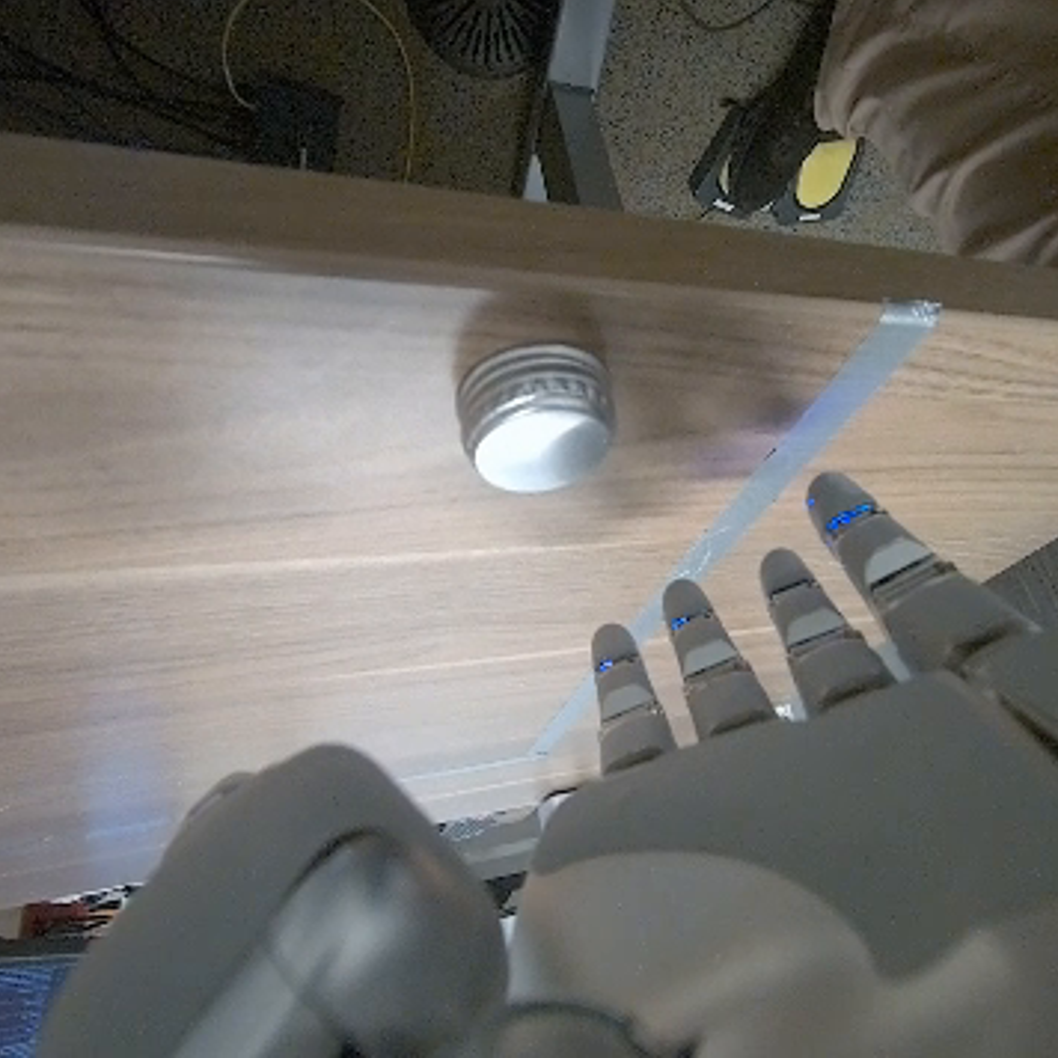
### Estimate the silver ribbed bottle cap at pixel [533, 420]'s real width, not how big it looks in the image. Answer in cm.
I'd say 3.6 cm.

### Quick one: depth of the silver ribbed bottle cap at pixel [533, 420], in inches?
Somewhere near 6.0 in.

